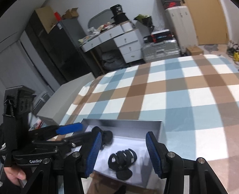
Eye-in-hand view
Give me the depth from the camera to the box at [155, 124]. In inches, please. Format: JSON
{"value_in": 6.0}
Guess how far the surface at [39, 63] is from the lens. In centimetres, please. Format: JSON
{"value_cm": 226.8}
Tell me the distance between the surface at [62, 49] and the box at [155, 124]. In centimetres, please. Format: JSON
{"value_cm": 226.7}
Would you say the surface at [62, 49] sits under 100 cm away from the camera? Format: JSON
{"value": false}
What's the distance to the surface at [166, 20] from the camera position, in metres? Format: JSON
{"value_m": 1.347}
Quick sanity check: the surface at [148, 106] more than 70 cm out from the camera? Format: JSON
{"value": false}
